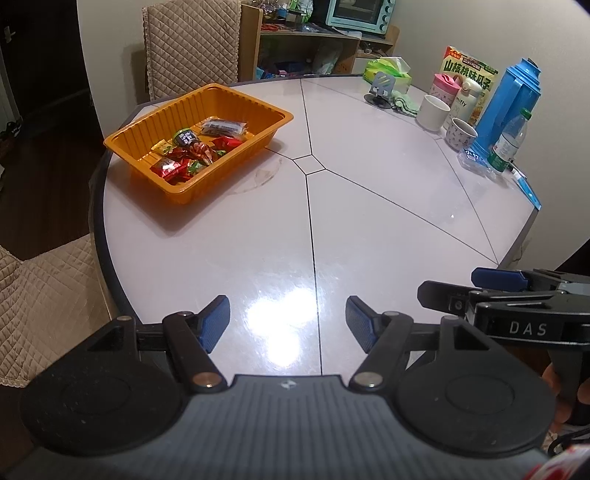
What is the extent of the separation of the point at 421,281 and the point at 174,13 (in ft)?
4.169

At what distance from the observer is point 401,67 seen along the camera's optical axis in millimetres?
727

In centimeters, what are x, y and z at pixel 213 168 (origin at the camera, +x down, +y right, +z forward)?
(-8.9, -10.1, 35.7)

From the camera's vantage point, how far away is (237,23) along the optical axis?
961 millimetres

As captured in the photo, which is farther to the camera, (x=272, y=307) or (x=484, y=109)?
(x=484, y=109)

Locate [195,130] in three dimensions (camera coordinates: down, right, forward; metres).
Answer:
(-0.208, -0.188, 0.509)

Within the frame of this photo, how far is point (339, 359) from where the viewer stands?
0.987 ft

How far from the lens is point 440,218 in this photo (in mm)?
470

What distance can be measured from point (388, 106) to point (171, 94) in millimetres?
944

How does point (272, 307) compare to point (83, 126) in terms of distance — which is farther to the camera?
point (83, 126)

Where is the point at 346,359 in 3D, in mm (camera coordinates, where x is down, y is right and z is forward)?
(150, 69, 301)

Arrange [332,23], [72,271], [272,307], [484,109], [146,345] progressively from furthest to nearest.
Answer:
[332,23] > [484,109] > [72,271] > [272,307] > [146,345]

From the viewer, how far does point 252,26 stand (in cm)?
91.5

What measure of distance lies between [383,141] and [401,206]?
0.207 meters

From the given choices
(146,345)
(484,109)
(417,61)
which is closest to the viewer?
(146,345)

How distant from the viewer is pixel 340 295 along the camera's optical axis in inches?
13.80

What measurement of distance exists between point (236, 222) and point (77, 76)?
275.6 centimetres

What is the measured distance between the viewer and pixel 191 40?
932 millimetres

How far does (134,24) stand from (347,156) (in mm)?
1246

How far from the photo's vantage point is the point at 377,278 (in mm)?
374

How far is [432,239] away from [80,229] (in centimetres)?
149.6

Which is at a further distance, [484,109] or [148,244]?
[484,109]

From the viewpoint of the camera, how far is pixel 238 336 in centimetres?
30.1
